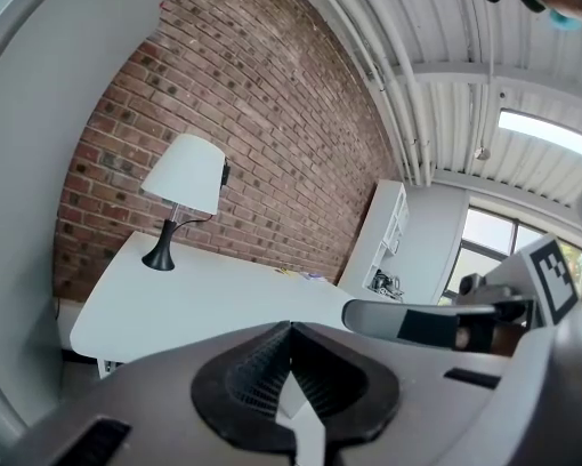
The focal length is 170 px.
Taking 600 mm as the threshold, is the spot at <297, 80> beyond it from the camera? (yes/no)
yes

Which one is closer up, the desk seen at <209, 294> or the spot at <425, 275>?
the desk seen at <209, 294>

Kindly provide the distance between the spot at <326, 110> and the desk seen at <209, 294>. In mm, please. A rough figure will do.
1315 mm

Length of the straight line joining the spot at <297, 80> and the spot at <190, 114>? In mm, please. A rough figure will do.
681 mm

